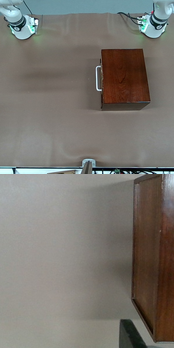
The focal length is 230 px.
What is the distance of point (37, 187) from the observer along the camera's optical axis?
0.600 m

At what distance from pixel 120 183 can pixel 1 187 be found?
1.068ft

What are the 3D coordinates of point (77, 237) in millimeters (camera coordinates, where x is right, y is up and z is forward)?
(-29, 68, 638)

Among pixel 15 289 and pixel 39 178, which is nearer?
pixel 39 178

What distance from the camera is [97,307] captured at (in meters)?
0.692

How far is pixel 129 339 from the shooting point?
132 mm

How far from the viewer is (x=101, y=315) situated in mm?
699

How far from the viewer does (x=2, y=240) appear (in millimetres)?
632

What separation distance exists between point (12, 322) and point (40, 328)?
0.089 metres

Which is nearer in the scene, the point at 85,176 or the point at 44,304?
the point at 85,176

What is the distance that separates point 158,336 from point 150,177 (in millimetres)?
325

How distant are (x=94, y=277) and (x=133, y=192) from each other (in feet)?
0.857

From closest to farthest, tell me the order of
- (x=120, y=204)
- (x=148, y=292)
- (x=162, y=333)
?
(x=162, y=333)
(x=148, y=292)
(x=120, y=204)

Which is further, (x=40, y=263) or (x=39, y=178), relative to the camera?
(x=40, y=263)

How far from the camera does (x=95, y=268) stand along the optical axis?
663 mm

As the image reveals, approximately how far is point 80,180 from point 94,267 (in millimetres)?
245

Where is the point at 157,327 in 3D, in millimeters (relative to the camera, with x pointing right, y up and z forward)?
(141, -132, 479)

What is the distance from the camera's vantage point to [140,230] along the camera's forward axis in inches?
22.24

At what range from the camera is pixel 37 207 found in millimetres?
613

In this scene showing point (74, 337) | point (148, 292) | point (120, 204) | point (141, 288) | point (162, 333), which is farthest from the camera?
point (74, 337)

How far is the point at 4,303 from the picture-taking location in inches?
26.71

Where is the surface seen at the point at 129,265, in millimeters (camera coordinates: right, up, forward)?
(119, -12, 665)

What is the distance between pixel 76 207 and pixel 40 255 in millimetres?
170
